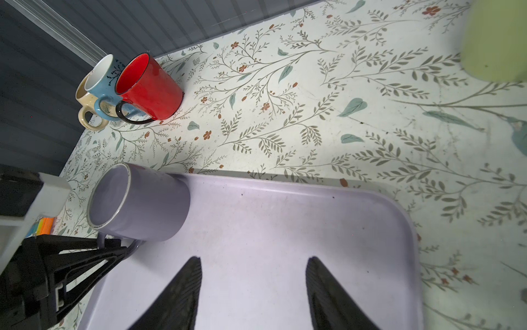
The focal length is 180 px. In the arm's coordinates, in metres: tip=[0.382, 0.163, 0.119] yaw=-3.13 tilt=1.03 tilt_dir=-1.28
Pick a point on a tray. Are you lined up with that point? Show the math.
Tray: pixel (257, 226)
Spot straight below the gripper: (297, 266)
Offset right in the picture ≈ -0.043 m
Offset up in the picture ≈ 0.038 m
Picture right, in the arm's axes = (cos(yaw), sin(yaw)) = (cos(-3.13), sin(-3.13)) = (-1.000, -0.012)
Picture up, in the arm's axes = (-sin(yaw), cos(yaw)) = (0.012, -1.000)
Move = offset right × picture right + offset up × picture up = -0.043 × (-1.000, -0.012) + 0.038 × (0.012, -1.000) = (0.043, -0.037) m
Target = tip + move = (0.382, 0.163) + (0.043, -0.037) = (0.425, 0.126) m
Length of the move = √(0.043² + (-0.037)²) = 0.057 m
Lined up (within 0.02 m)? 0.057 ≥ 0.02, so no
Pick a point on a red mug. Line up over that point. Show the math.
Red mug: pixel (147, 88)
Spot straight below the gripper: (297, 266)
Offset right in the picture ≈ -0.216 m
Offset up in the picture ≈ 0.259 m
Picture right, in the arm's axes = (cos(yaw), sin(yaw)) = (cos(-3.13), sin(-3.13)) = (-1.000, -0.012)
Picture up, in the arm's axes = (-sin(yaw), cos(yaw)) = (0.012, -1.000)
Move = offset right × picture right + offset up × picture up = -0.216 × (-1.000, -0.012) + 0.259 × (0.012, -1.000) = (0.219, -0.256) m
Target = tip + move = (0.382, 0.163) + (0.219, -0.256) = (0.601, -0.093) m
Length of the move = √(0.219² + (-0.256)²) = 0.337 m
Lined up before the move (within 0.02 m)? 0.337 ≥ 0.02, so no
